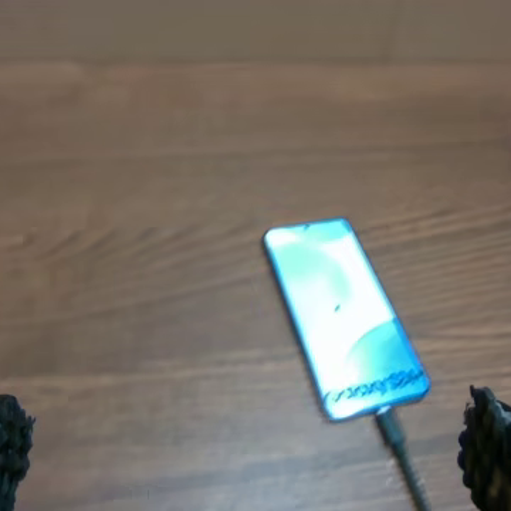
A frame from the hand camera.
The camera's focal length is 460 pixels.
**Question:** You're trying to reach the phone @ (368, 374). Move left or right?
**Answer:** right

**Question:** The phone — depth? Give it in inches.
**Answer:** 12.1 in

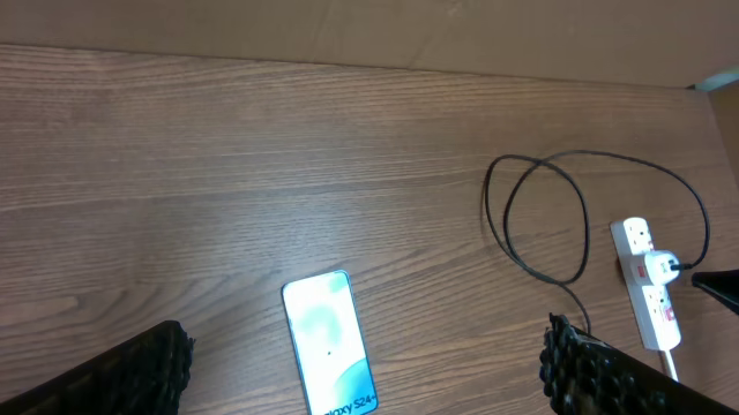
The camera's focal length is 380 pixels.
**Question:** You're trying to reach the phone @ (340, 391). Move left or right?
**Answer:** left

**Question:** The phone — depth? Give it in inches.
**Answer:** 15.8 in

